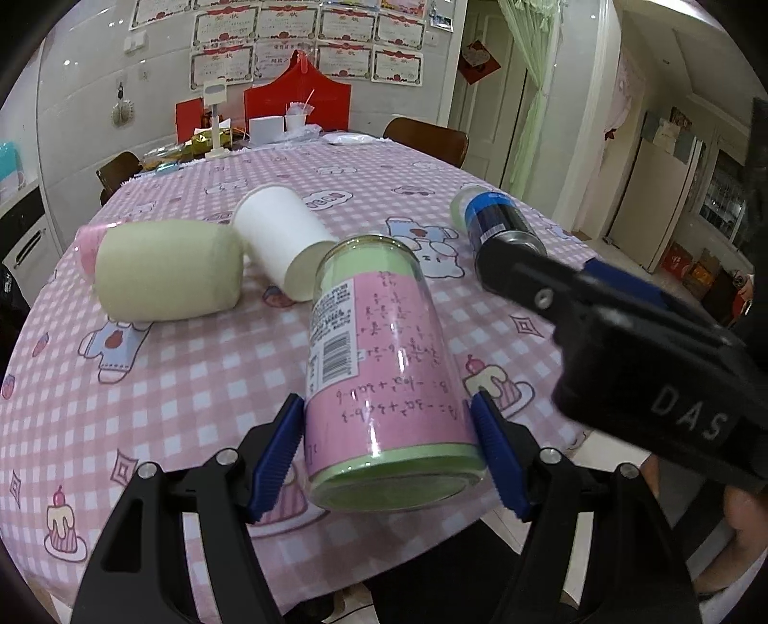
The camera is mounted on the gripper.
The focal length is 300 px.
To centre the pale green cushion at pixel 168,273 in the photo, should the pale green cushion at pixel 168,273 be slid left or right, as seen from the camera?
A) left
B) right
B
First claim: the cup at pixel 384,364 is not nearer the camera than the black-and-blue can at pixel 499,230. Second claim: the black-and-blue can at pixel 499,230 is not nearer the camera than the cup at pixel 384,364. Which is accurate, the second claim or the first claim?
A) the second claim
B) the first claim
A
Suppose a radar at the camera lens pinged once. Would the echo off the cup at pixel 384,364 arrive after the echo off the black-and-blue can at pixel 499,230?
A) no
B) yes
A
